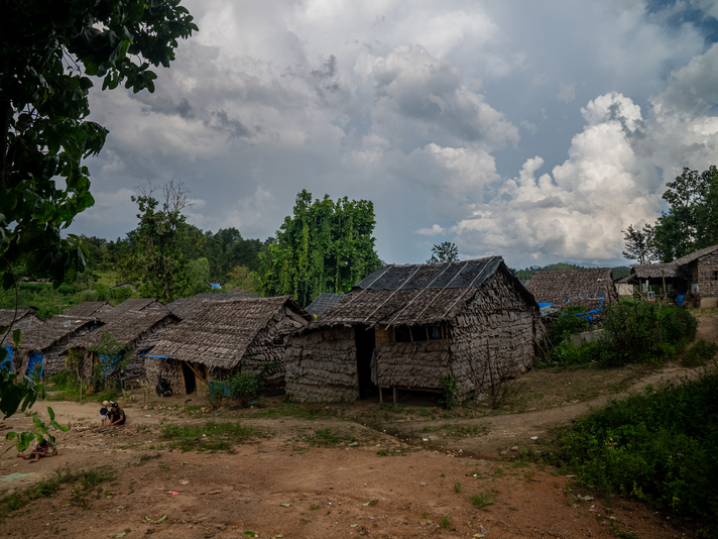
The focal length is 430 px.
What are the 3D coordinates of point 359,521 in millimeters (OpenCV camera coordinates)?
(2, 3721, 6310)

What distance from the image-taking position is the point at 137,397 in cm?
1997

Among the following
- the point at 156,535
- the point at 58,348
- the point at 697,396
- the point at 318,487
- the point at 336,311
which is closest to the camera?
the point at 156,535

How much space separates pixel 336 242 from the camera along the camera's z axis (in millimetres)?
39458

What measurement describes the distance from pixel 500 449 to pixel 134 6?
1008cm

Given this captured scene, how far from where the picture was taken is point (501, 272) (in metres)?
16.5

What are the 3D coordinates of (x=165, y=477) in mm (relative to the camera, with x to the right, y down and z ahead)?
(-3970, 4276, 8653)

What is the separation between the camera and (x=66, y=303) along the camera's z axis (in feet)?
157

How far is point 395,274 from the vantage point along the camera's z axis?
17.8 m

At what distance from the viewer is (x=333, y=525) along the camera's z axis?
621 centimetres

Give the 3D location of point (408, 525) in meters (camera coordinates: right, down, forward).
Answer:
(0.71, 3.69, 6.17)

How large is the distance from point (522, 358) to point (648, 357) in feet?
13.6

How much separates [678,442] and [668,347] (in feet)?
31.2

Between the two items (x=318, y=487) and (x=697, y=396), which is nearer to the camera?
(x=318, y=487)

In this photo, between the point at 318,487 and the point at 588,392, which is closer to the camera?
the point at 318,487

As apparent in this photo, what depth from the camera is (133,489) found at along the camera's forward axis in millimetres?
8042

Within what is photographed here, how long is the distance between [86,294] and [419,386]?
159ft

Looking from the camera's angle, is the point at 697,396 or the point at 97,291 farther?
the point at 97,291

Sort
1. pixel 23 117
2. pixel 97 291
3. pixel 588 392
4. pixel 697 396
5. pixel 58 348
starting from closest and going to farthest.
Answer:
pixel 23 117 → pixel 697 396 → pixel 588 392 → pixel 58 348 → pixel 97 291

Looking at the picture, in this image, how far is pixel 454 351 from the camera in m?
13.1

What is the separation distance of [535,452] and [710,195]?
1647 inches

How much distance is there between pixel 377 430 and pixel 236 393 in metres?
6.52

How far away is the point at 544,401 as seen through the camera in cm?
1297
